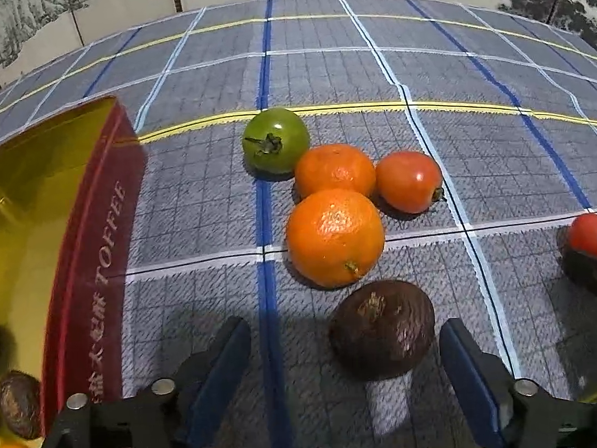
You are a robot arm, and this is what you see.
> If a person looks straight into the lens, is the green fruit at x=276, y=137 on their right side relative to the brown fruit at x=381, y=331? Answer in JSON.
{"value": "yes"}
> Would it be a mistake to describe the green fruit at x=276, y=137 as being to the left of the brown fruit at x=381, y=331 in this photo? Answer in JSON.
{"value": "no"}
